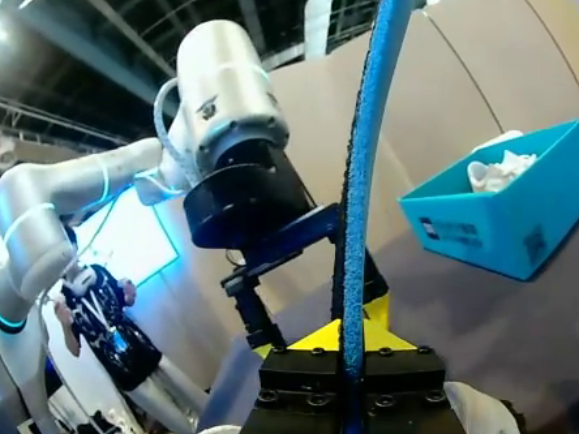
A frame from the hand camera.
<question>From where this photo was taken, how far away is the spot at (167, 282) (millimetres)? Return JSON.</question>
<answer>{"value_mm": 1864}</answer>
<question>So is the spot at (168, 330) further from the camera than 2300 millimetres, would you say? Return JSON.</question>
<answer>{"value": false}</answer>
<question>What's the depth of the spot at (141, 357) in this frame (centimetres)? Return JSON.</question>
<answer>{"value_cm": 118.9}</answer>
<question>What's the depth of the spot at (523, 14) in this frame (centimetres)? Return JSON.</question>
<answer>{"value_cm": 100.6}</answer>
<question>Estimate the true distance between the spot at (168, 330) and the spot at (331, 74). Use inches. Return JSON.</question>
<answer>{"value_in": 85.6}</answer>
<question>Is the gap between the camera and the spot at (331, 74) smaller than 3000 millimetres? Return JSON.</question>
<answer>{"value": true}</answer>
